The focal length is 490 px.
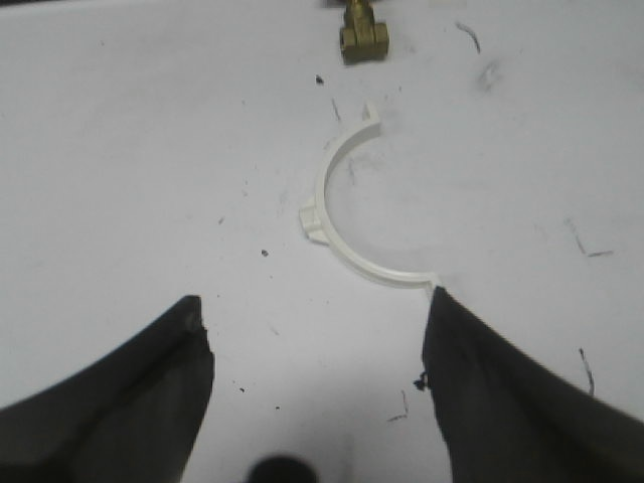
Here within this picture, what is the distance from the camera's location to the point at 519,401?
0.078 metres

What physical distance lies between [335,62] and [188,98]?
0.114m

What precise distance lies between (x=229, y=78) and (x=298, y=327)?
0.635ft

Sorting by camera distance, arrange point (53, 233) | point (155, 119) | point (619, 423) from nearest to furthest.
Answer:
1. point (619, 423)
2. point (53, 233)
3. point (155, 119)

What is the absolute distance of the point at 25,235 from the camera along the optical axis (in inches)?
12.91

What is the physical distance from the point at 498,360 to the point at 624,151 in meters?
0.329

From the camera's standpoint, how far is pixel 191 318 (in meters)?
0.108

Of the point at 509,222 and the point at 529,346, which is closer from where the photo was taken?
the point at 529,346

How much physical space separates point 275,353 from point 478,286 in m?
0.135

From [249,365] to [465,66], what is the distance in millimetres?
268

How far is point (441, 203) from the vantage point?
1.109 feet

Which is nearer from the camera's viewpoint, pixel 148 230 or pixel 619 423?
pixel 619 423

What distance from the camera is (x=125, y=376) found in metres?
0.080

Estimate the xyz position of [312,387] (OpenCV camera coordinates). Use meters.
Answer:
(-0.006, 0.100, 0.295)

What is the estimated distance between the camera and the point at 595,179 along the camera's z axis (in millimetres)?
345

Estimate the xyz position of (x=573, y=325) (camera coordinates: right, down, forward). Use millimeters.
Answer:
(155, 66, 308)

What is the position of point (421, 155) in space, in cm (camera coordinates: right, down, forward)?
(7.0, -4.5, 35.1)

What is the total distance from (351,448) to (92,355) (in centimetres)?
16.4

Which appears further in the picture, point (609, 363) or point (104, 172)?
point (104, 172)

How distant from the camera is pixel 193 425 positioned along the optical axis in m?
0.107

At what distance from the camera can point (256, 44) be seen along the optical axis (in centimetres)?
38.6

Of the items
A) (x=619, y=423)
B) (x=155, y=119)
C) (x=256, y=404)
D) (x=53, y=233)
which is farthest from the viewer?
(x=155, y=119)

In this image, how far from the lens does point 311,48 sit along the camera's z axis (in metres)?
0.384
